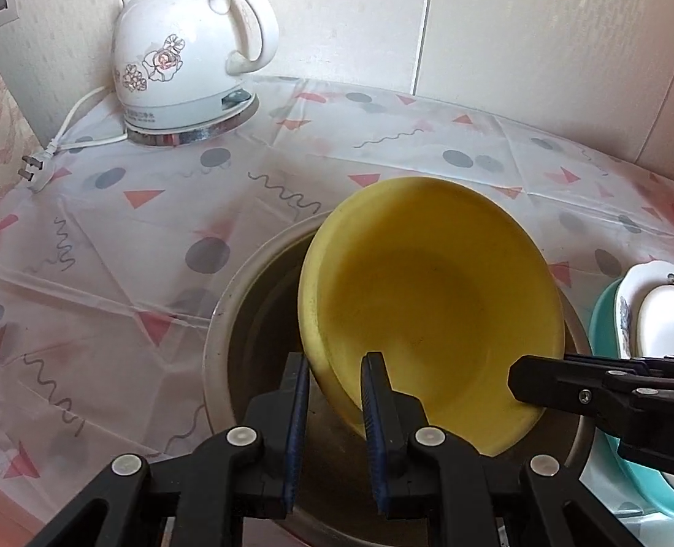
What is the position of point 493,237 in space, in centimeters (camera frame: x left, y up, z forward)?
(-7.3, 1.6, 16.5)

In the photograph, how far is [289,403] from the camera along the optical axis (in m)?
0.095

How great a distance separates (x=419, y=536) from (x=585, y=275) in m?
0.242

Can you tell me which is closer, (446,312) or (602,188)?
(446,312)

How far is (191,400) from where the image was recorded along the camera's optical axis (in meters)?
0.177

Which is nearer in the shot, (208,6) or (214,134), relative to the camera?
(208,6)

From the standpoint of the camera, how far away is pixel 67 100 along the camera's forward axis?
1.487ft

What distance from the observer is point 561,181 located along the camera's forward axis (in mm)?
339

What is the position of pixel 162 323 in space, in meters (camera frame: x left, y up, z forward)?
(0.103, -0.030, 0.204)

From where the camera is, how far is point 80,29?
0.363 m

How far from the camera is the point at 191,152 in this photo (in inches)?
12.57

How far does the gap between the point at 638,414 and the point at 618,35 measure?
1.701 ft

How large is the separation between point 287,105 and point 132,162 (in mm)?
179

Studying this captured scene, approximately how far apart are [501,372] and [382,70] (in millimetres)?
402

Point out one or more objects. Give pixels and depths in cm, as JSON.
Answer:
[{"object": "patterned plastic cloth", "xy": [89, 229], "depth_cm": 24.9}, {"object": "white electric kettle", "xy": [189, 51], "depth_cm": 26.8}, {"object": "steel basin", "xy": [244, 327], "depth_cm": 15.7}, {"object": "teal plate", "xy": [602, 327], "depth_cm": 19.7}, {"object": "yellow bowl", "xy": [433, 315], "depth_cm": 17.7}]

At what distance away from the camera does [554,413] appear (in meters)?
0.141

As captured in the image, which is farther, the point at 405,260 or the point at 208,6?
the point at 208,6

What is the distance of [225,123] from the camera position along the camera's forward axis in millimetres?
342
